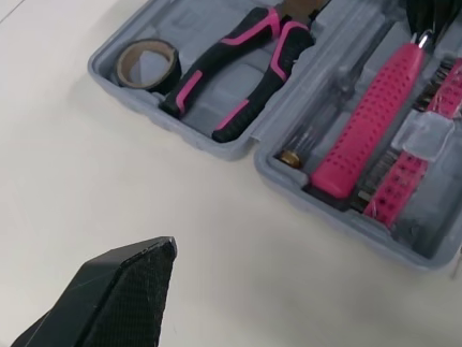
(1) Is the tape roll at <166, 80> small enough across to fit a 55 mm opening?
Solution: yes
(2) What's the depth to the tape roll at <166, 80>? No need to be exact.
Solution: about 269 mm
